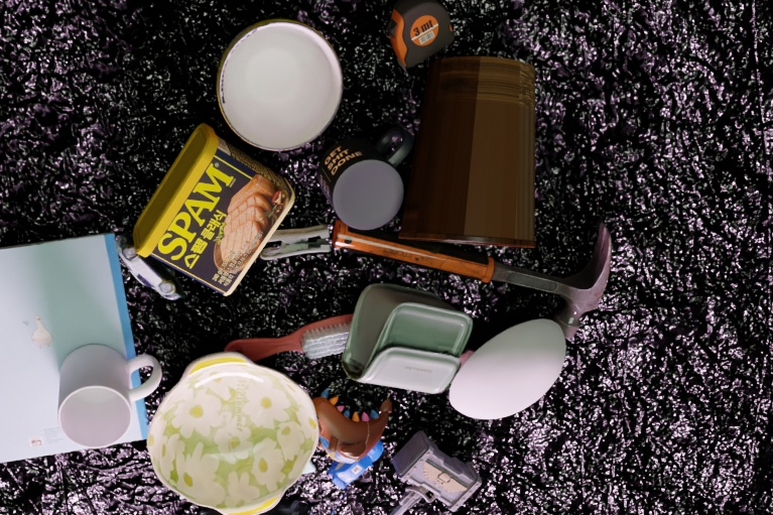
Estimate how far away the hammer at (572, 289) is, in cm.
100.2
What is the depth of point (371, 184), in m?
0.887
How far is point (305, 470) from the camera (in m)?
1.101
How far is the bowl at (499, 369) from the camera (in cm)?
103.9
